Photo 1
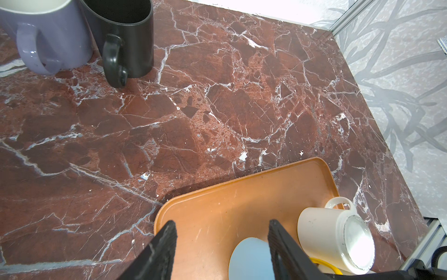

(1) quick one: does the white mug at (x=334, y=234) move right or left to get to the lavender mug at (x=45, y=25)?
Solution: left
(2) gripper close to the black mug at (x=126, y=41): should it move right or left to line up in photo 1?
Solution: left
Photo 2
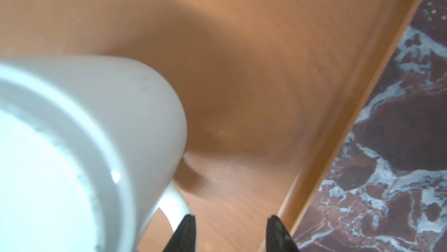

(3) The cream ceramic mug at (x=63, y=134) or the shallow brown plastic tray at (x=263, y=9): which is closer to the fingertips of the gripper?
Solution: the cream ceramic mug
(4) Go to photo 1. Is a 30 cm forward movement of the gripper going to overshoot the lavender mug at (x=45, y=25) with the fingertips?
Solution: yes
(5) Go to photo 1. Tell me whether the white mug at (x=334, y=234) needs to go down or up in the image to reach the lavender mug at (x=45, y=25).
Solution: up
